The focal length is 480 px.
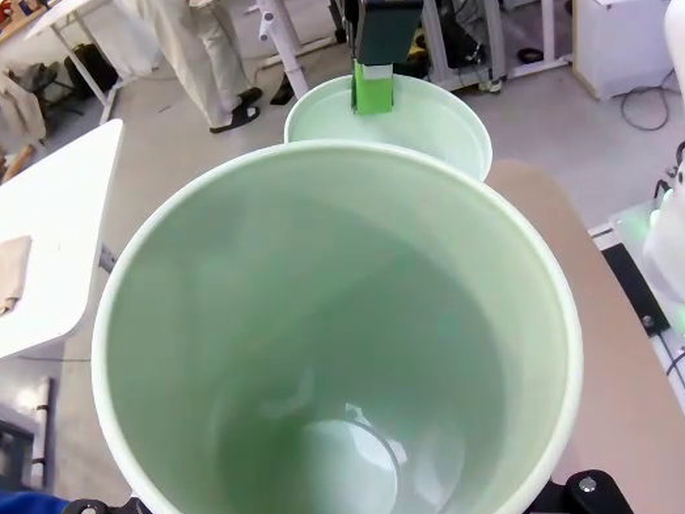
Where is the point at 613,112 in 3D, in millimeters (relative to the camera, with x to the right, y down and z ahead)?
(1229, -646, 1832)

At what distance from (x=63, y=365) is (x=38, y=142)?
7.037 feet

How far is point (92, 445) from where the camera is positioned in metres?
1.484

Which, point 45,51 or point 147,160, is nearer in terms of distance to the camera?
point 147,160

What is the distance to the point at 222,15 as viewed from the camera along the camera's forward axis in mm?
2141

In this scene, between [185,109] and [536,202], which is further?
[185,109]

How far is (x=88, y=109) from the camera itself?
3.082 metres

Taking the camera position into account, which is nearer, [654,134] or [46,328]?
[46,328]

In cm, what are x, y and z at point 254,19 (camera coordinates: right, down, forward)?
(-62.2, -175.0, 314.9)

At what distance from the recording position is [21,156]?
2.829 metres

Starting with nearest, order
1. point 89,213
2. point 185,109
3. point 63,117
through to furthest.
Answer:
point 89,213 < point 185,109 < point 63,117

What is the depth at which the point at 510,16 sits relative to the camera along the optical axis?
2421 mm

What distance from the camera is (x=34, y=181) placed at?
3.194ft

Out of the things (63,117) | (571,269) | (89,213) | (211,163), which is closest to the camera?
(571,269)

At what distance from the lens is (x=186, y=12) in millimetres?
1845

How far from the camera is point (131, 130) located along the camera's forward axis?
269.6 centimetres

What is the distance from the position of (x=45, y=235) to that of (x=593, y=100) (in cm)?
217.2

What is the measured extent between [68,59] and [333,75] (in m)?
2.143

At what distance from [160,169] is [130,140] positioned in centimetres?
49.6

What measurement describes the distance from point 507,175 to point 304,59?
2271 mm

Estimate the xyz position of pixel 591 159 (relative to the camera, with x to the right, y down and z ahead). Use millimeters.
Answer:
(1013, -392, 1719)

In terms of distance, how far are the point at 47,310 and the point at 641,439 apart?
86.5 centimetres

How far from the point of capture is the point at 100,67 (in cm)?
311.3
